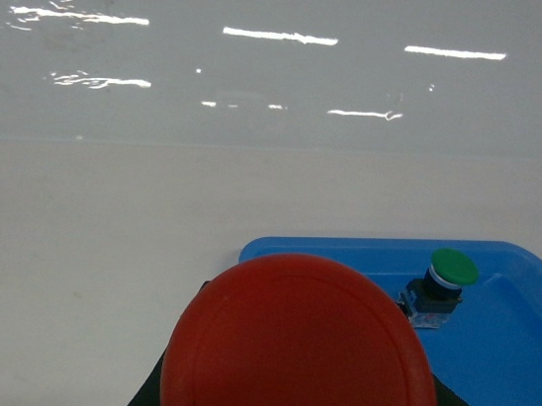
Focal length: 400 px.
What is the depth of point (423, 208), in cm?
51.6
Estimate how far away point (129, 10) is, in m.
0.493
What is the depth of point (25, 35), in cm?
48.2
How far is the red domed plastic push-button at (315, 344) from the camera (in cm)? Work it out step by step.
True span: about 3.9 cm
Endpoints: (169, 344), (419, 344)
Span in the image = 419 - 169 = 250 px
Depth = focal length * true span / span in the image = 400 * 3.9 / 250 = 6.2 cm
